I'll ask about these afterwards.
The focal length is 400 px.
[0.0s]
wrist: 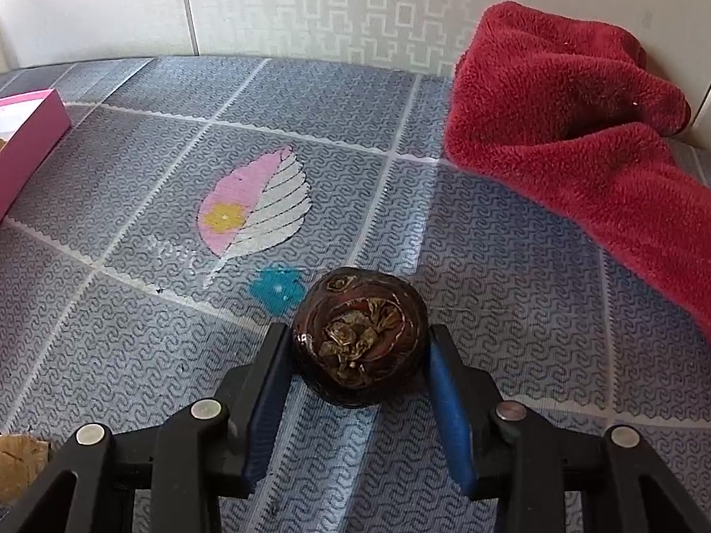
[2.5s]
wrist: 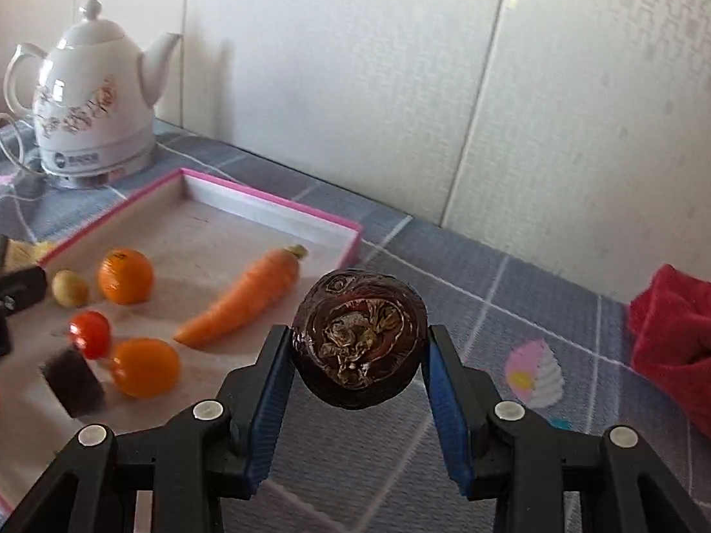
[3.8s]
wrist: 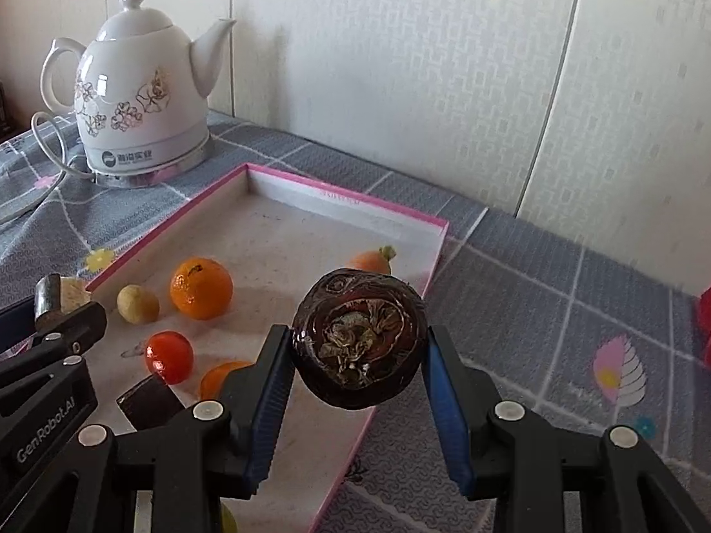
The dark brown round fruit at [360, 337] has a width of 3.9 centimeters.
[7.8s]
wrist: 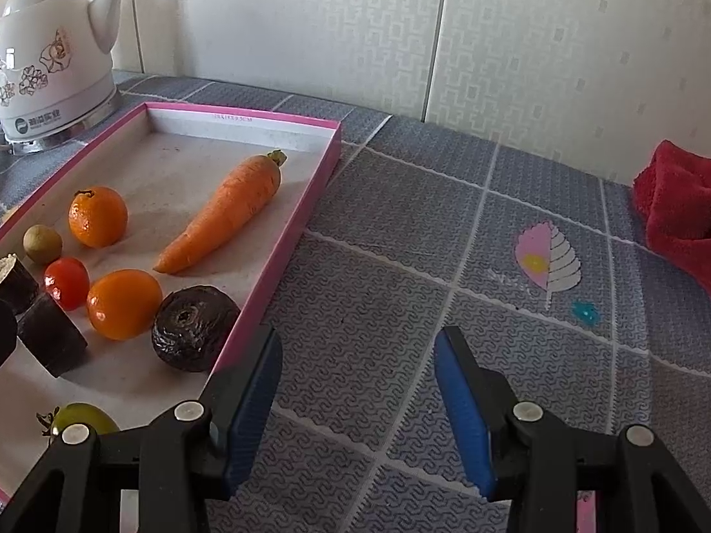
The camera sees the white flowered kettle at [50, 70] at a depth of 26.8 centimeters.
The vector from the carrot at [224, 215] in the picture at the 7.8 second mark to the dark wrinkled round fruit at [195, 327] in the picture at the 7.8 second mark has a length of 7.8 centimeters.
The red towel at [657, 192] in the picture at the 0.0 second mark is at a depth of 11.9 centimeters.
